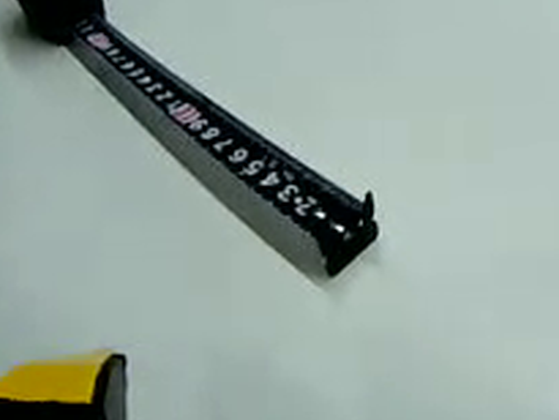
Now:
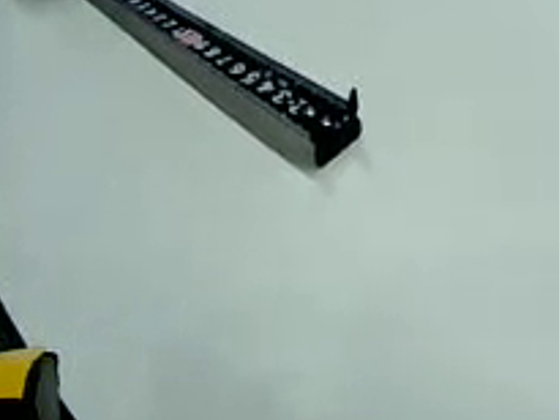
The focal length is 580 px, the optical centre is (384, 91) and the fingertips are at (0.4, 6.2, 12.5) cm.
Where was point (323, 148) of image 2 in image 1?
[335, 257]
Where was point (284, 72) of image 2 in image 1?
[291, 163]
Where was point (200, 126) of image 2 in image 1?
[198, 212]
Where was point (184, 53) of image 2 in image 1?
[179, 132]
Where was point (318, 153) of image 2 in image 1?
[330, 263]
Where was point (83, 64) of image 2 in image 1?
[74, 131]
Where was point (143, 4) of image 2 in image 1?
[136, 69]
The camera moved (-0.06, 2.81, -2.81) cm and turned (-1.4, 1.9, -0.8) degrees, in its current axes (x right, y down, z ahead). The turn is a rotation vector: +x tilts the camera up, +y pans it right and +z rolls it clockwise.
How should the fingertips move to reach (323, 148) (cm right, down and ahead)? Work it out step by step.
Same point in image 1: (335, 257)
Lens distortion: small
Without the rotation = (335, 257) rotated by (1.4, -1.9, 0.8) degrees = (314, 241)
Parallax in y = 241 − 148 = 93 px
Pixels from centre = 241 − 91 = 150 px
Depth = (focal length × move down − pixels from centre × move ahead) / parallax = (580 × 2.81 − 150 × (-2.81)) / 93 = (1629.8 − (-421.5)) / 93 = 2051.3 / 93 = 22.1 cm
Right of the camera = (x − centre x) × depth / focal length = (323 − 384) × 22.1 / 580 = -2.3 cm
Down from the camera = (y − centre y) × depth / focal length = (148 − 91) × 22.1 / 580 = 2.2 cm
Offset = (right, down, depth) − fingertips = (-2.3, 2.2, 22.1) − (0.4, 6.2, 12.5) = (-2.7, -4.0, 9.6) cm
Is that point where the fingertips would close? no
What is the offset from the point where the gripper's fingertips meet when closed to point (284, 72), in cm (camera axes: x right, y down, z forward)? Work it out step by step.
Same point in image 1: (291, 163)
Lens distortion: small
Without the rotation = (291, 163) rotated by (1.4, -1.9, 0.8) degrees = (271, 148)
Parallax in y = 148 − 72 = 76 px
Pixels from centre = 148 − 91 = 57 px
Depth = (focal length × move down − pixels from centre × move ahead) / parallax = (580 × 2.81 − 57 × (-2.81)) / 76 = (1629.8 − (-160.17)) / 76 = 1789.97 / 76 = 23.6 cm
Right of the camera = (x − centre x) × depth / focal length = (284 − 384) × 23.6 / 580 = -4.1 cm
Down from the camera = (y − centre y) × depth / focal length = (72 − 91) × 23.6 / 580 = -0.8 cm
Offset = (right, down, depth) − fingertips = (-4.1, -0.8, 23.6) − (0.4, 6.2, 12.5) = (-4.5, -7.0, 11.1) cm
Is that point where the fingertips would close? no
